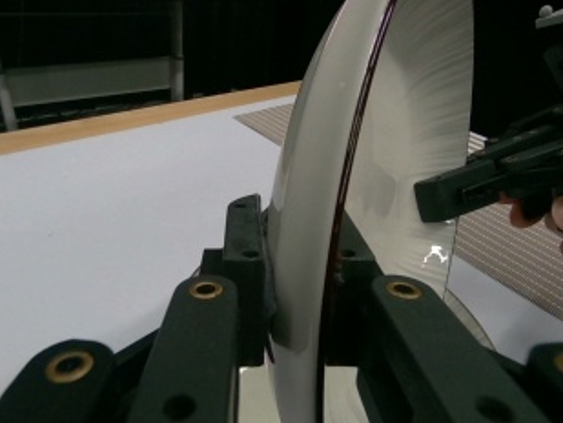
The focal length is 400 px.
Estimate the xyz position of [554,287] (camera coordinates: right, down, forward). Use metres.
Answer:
(0.223, 0.062, 0.347)

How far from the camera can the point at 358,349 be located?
0.08 m

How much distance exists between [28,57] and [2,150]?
4.272ft

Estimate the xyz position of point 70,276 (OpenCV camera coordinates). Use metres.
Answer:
(-0.153, 0.047, 0.272)

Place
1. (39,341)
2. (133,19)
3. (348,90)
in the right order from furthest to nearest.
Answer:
(133,19) > (39,341) > (348,90)

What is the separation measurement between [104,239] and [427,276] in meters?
0.24

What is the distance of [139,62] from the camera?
1.69 m

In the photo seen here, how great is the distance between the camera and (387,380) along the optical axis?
0.230 ft

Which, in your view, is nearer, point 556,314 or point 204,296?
point 204,296

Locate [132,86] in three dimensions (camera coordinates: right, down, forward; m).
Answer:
(-0.675, -0.564, 1.722)

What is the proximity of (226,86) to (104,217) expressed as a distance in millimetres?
1679

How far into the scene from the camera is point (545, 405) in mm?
59

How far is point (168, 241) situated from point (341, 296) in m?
0.26

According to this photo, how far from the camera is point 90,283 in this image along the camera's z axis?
10.65 inches

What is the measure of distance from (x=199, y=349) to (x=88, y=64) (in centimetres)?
180.4

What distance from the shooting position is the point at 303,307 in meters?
0.08

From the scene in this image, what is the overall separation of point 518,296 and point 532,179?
160 mm

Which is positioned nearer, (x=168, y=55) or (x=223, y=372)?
(x=223, y=372)

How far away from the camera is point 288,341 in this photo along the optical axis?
0.08 meters

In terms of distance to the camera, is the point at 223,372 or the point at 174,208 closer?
the point at 223,372

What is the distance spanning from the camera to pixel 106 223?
12.79 inches

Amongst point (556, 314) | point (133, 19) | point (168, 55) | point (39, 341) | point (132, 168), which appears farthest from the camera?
point (168, 55)

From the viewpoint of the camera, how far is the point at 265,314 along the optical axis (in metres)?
0.08
